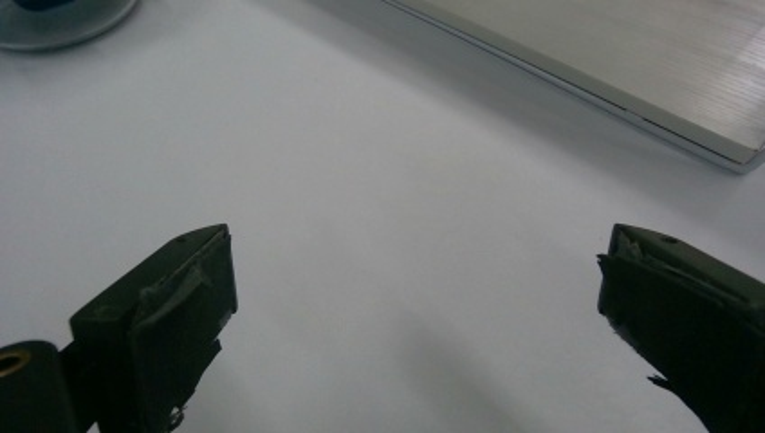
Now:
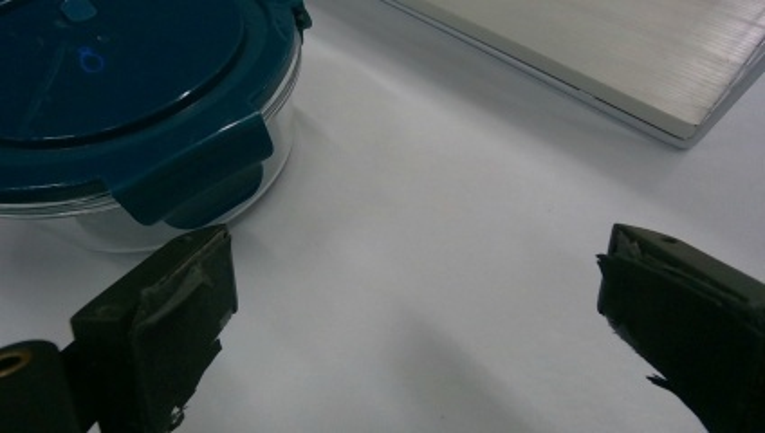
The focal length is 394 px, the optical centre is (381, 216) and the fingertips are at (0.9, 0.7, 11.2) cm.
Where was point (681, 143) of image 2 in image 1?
[738, 168]
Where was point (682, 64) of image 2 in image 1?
[737, 83]
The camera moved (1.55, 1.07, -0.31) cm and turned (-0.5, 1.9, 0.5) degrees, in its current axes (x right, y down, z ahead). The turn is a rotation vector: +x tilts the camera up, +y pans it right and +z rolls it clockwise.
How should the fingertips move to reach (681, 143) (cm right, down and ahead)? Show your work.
Same point in image 1: (738, 168)
Lens distortion: small
Without the rotation = (738, 168) rotated by (0.5, -1.9, -0.5) degrees = (715, 163)
Parallax in x = 715 − 681 = 34 px
Pixels from centre = 715 − 381 = 334 px
Depth = (focal length × move right − pixels from centre × move ahead) ÷ parallax = (394 × 1.55 − 334 × (-0.31)) ÷ 34 = (610.7 − (-103.54)) ÷ 34 = 714.24 ÷ 34 = 21.0 cm
Right of the camera ≈ 16.2 cm
Down from the camera ≈ -3.9 cm
Offset = (right, down, depth) − fingertips = (16.2, -3.9, 21.0) − (0.9, 0.7, 11.2) = (15.3, -4.6, 9.8) cm
Between the fingers? no
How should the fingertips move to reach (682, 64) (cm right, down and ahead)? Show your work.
Same point in image 1: (737, 83)
Lens distortion: small
Without the rotation = (737, 83) rotated by (0.5, -1.9, -0.5) degrees = (714, 80)
Parallax in x = 714 − 682 = 32 px
Pixels from centre = 714 − 381 = 333 px
Depth = (focal length × move right − pixels from centre × move ahead) ÷ parallax = (394 × 1.55 − 333 × (-0.31)) ÷ 32 = (610.7 − (-103.23)) ÷ 32 = 713.93 ÷ 32 = 22.3 cm
Right of the camera ≈ 17.3 cm
Down from the camera ≈ -8.7 cm
Offset = (right, down, depth) − fingertips = (17.3, -8.7, 22.3) − (0.9, 0.7, 11.2) = (16.4, -9.4, 11.1) cm
Between the fingers? no
